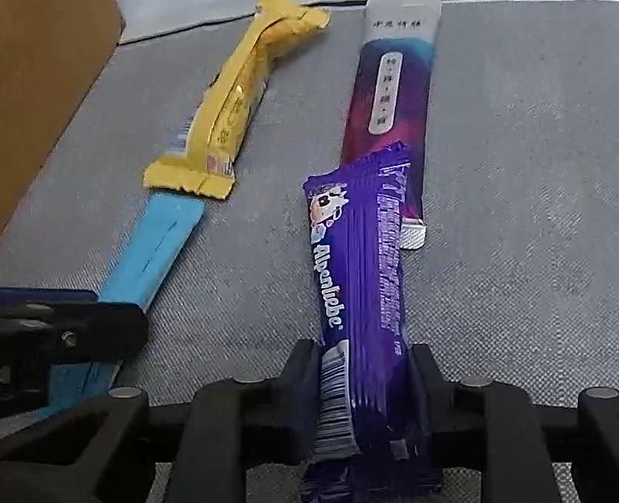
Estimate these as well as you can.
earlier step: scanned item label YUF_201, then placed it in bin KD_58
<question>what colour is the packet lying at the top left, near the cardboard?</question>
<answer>it's yellow.</answer>
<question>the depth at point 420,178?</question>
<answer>~20.8cm</answer>
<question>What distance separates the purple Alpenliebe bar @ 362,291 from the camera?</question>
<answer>~14.3cm</answer>
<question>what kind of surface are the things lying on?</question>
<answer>a grey woven fabric</answer>
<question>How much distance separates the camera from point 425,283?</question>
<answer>~18.5cm</answer>
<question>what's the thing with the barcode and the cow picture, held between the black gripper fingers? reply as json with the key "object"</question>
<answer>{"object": "alpenliebe candy packet"}</answer>
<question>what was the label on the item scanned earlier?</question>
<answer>the scanned item label was YUF_201.</answer>
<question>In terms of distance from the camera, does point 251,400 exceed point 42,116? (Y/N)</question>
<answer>N</answer>
